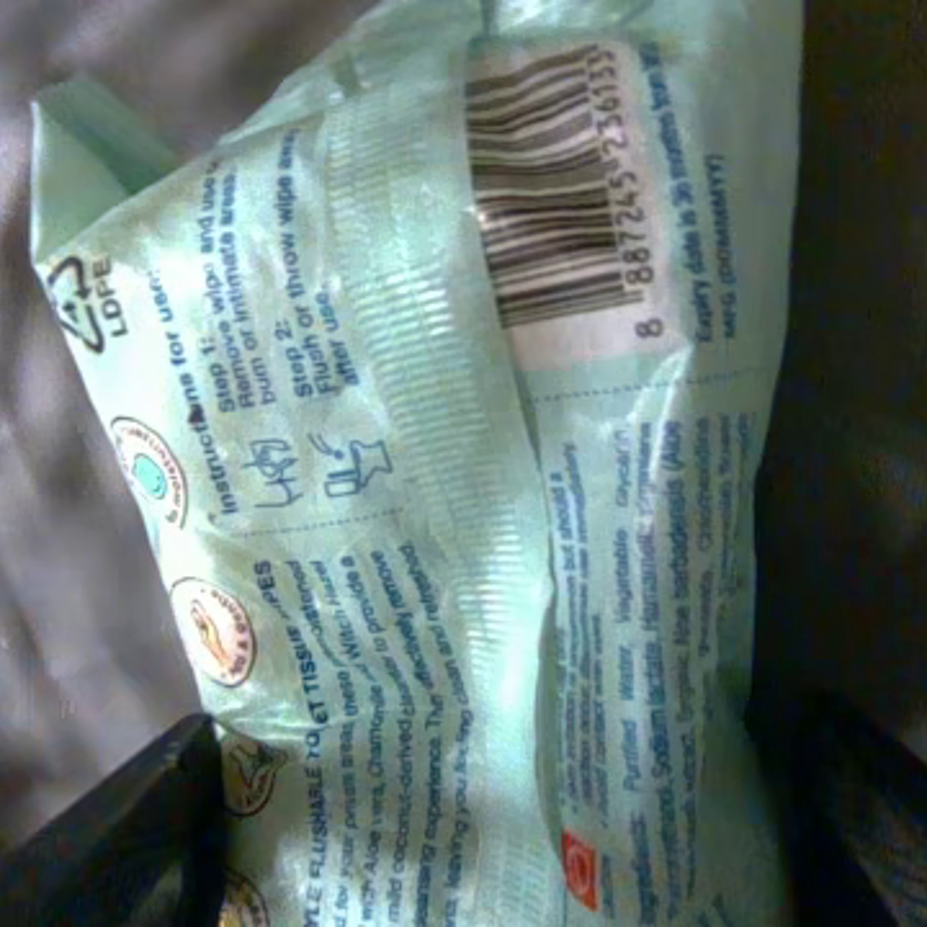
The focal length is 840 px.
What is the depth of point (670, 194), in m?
0.06
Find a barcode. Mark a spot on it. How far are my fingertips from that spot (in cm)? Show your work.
Where the fingertips would meet: pixel (482, 760), depth ≈ 9.5 cm
Barcode: pixel (572, 269), depth ≈ 6.3 cm
Ahead = object depth − fingertip depth = 6.3 − 9.5 = -3.2 cm
Right of the fingertips ≈ 0.7 cm
Down from the fingertips ≈ -4.8 cm
Straight-line distance = √(ahead² + right² + down²) = √((-3.2)² + 0.7² + (-4.8)²) = 5.8 cm
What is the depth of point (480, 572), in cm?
7.4
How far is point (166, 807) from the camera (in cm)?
7.7
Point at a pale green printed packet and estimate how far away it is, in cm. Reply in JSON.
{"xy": [521, 176], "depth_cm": 6.3}
